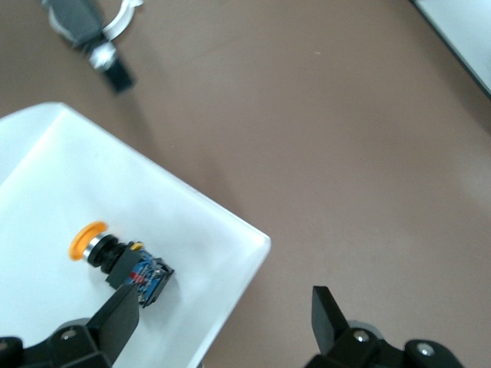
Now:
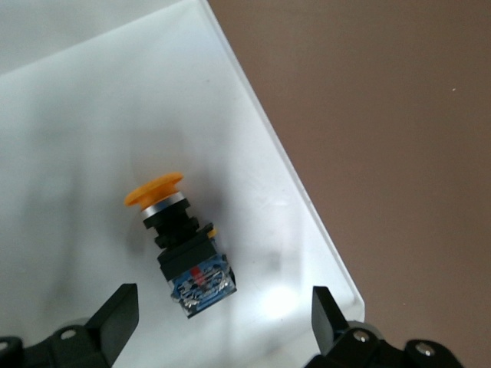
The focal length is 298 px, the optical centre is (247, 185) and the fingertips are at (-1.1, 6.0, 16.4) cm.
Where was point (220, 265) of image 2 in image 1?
[148, 262]
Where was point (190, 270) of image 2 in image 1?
[129, 276]
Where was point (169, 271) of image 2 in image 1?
[114, 284]
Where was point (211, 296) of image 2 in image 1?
[151, 285]
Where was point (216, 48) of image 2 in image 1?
[93, 132]
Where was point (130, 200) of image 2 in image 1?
[71, 254]
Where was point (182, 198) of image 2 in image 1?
[106, 235]
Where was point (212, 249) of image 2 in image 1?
[137, 255]
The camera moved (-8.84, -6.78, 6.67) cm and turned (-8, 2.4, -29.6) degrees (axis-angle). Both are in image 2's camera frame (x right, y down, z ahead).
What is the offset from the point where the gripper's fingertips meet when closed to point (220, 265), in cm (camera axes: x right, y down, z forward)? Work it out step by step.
Match in image 1: (148, 262)
Lens distortion: small
Without the rotation = (148, 262) rotated by (8, -2.4, 29.6) degrees = (121, 160)
Shift in y = 160 − 265 = -105 px
Pixels from centre = 160 − 185 = -25 px
Depth = (focal length × move down − pixels from centre × move ahead) / shift = (298 × (-6.78) − (-25) × 6.67) / (-105) = (-2020.44 − (-166.75)) / (-105) = -1853.69 / (-105) = 17.7 cm
Right of the camera = (x − centre x) × depth / focal length = (220 − 247) × 17.7 / 298 = -1.6 cm
Down from the camera = (y − centre y) × depth / focal length = (265 − 185) × 17.7 / 298 = 4.8 cm
From the fingertips = (right, down, depth) − fingertips = (-1.6, 4.8, 17.7) − (-1.1, 6.0, 16.4) = (-0.5, -1.2, 1.3) cm
Would the fingertips close on that exact spot? maybe
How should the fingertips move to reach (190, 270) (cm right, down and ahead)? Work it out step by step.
Match in image 1: (129, 276)
Lens distortion: small
Without the rotation = (129, 276) rotated by (8, -2.4, 29.6) degrees = (98, 163)
Shift in y = 163 − 270 = -107 px
Pixels from centre = 163 − 185 = -22 px
Depth = (focal length × move down − pixels from centre × move ahead) / shift = (298 × (-6.78) − (-22) × 6.67) / (-107) = (-2020.44 − (-146.74)) / (-107) = -1873.7 / (-107) = 17.5 cm
Right of the camera = (x − centre x) × depth / focal length = (190 − 247) × 17.5 / 298 = -3.3 cm
Down from the camera = (y − centre y) × depth / focal length = (270 − 185) × 17.5 / 298 = 5.0 cm
From the fingertips = (right, down, depth) − fingertips = (-3.3, 5.0, 17.5) − (-1.1, 6.0, 16.4) = (-2.2, -1.0, 1.1) cm
Would the fingertips close on that exact spot? maybe
